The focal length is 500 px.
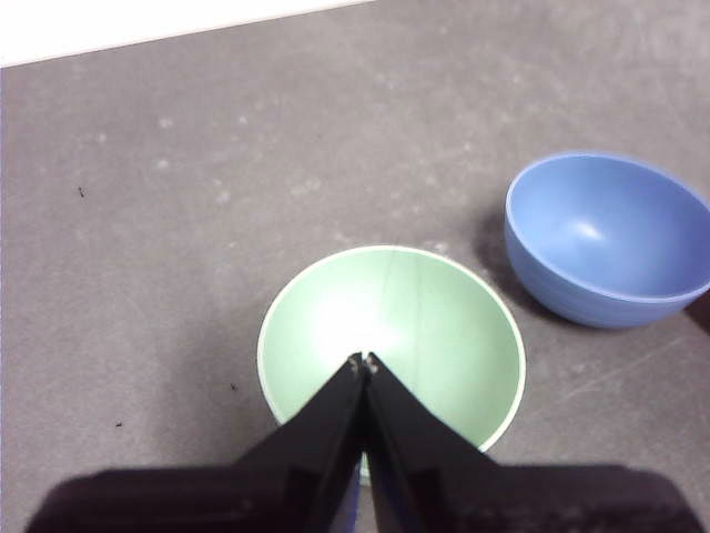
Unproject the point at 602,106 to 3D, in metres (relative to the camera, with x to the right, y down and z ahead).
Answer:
(0.279, -0.189, 0.592)

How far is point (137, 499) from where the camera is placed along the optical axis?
0.053 meters

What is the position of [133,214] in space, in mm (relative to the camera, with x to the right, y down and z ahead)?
(-207, -47, 455)

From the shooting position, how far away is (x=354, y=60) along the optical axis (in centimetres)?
64.8

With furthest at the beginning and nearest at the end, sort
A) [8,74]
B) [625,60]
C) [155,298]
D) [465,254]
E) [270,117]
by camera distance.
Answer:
1. [625,60]
2. [8,74]
3. [270,117]
4. [465,254]
5. [155,298]

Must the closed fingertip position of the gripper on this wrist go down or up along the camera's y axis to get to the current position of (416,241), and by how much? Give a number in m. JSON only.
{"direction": "up", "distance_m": 0.050}

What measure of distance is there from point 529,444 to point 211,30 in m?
0.655

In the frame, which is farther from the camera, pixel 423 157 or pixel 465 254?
pixel 423 157

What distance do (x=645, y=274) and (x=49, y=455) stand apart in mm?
440

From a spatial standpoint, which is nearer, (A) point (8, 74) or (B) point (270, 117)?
(B) point (270, 117)

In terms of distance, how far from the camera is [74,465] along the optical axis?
30.9cm

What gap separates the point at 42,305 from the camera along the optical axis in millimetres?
387

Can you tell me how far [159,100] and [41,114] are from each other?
0.124 metres

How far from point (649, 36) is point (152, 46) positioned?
68.3 centimetres

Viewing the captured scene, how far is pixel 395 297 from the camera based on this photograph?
355mm

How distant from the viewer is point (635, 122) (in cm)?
57.0

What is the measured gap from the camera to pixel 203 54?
649 millimetres

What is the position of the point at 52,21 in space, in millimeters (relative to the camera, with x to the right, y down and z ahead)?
(-369, -292, 597)

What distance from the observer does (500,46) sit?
684 millimetres

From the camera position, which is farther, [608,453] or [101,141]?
[101,141]

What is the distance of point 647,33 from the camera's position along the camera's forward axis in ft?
2.360

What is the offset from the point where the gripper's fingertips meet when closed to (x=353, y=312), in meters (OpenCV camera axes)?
(-0.007, 0.005, 0.224)

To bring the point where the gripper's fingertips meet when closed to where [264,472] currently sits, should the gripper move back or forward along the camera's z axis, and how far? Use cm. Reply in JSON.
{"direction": "back", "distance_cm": 7.5}

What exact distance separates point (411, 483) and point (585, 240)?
1.348ft

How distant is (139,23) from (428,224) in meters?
0.480

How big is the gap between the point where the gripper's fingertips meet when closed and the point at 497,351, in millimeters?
193

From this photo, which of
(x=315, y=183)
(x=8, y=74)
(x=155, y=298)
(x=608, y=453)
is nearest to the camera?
(x=608, y=453)
